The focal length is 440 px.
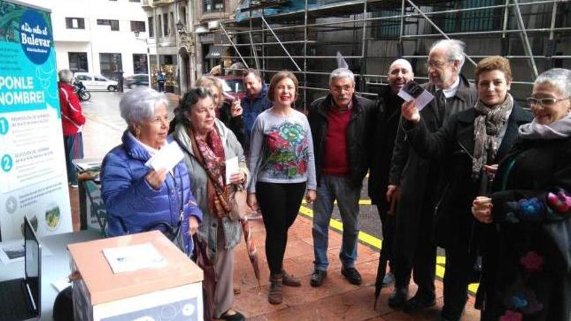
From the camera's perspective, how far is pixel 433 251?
310cm

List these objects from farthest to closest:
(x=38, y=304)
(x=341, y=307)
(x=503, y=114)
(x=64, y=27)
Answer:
(x=64, y=27)
(x=341, y=307)
(x=503, y=114)
(x=38, y=304)

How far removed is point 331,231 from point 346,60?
10032mm

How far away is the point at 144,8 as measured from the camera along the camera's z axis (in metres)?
34.8

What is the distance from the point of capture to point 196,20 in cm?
2675

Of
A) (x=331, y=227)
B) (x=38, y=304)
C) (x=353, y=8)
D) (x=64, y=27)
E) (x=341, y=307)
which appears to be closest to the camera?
(x=38, y=304)

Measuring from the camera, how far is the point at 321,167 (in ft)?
11.3

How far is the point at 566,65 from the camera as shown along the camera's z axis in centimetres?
797

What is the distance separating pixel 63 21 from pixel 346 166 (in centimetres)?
4466

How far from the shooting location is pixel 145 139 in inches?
87.0

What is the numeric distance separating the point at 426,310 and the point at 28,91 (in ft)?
11.4

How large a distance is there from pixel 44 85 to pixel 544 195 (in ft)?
12.0

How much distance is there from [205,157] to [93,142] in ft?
28.0

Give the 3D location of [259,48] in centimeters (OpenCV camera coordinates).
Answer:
(-107, -467, 1812)

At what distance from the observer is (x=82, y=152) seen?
708 cm

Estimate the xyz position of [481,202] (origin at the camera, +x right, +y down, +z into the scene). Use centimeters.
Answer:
(100, 22, 223)

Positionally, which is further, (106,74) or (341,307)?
(106,74)

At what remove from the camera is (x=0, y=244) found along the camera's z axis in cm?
304

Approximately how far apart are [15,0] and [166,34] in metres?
30.9

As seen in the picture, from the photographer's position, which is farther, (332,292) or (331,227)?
(331,227)

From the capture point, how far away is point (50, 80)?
367cm

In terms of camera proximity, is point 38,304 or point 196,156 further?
point 196,156

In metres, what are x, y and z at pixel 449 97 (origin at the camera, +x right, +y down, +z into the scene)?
(1.07, -0.41, 2.83)
